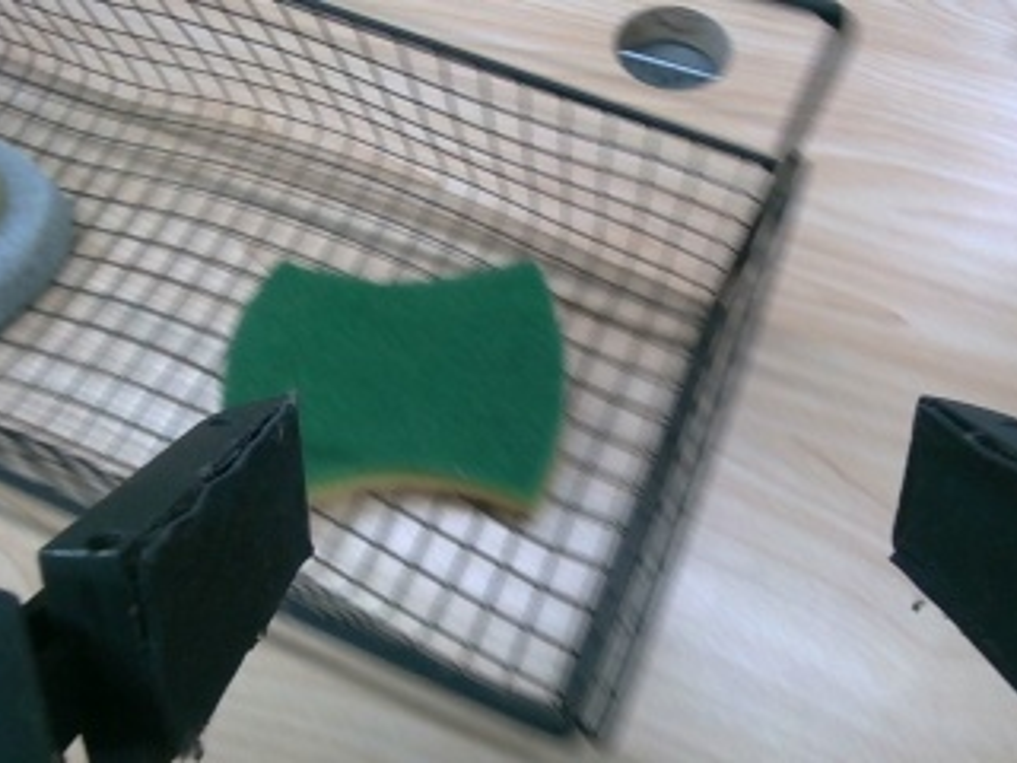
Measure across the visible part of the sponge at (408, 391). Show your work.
Real size ~ 10.2 cm
Edge pixels: (224, 391), (564, 391)
Size in pixels = 564 - 224 = 340 px
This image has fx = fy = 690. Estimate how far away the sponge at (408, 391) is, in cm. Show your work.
Depth = focal length * real size / size in pixels = 690 * 10.2 / 340 = 20.7 cm
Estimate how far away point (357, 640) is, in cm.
19.4
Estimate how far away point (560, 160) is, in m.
0.27
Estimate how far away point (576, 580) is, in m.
0.20
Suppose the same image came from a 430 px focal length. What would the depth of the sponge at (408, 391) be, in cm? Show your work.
Depth = focal length * real size / size in pixels = 430 * 10.2 / 340 = 12.9 cm
